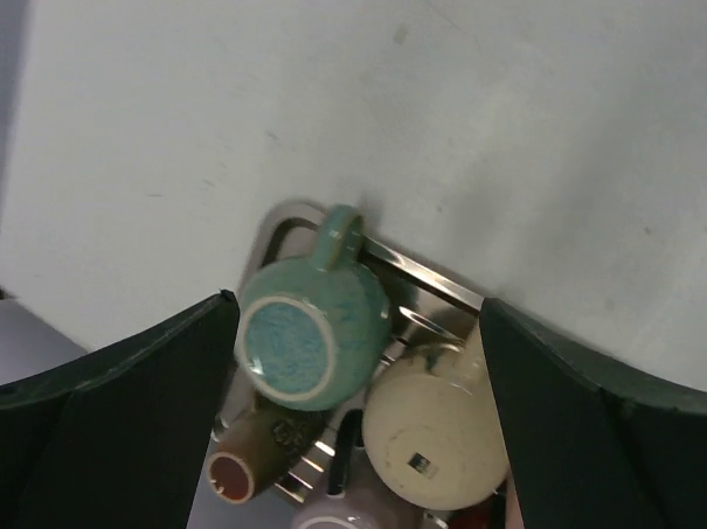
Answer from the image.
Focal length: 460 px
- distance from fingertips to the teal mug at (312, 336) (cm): 15
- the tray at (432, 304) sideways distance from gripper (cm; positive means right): 5
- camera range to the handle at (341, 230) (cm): 33
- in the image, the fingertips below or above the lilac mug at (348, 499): above
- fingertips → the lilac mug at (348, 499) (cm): 22
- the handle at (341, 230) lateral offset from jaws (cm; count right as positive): -2
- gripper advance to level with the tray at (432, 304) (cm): 11
